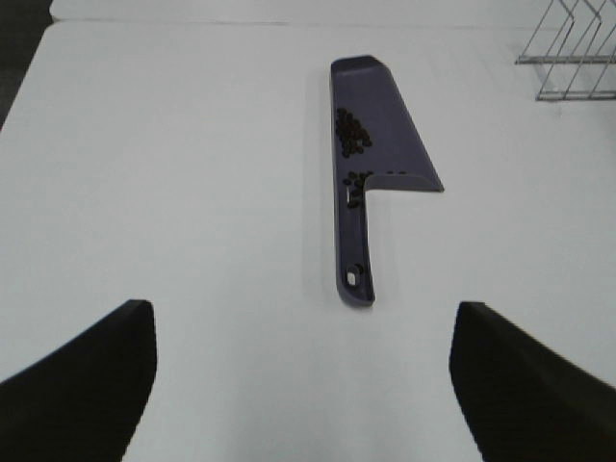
> Left or right of the gripper: the beans at (352, 133)?
Right
> Say whether the dustpan at (379, 115) is left of the gripper. Reply YES or NO.
NO
> Robot, how far forward along the gripper's axis is the dustpan at (379, 115) from your fingertips, in centimeters?
Approx. 36.6 centimeters
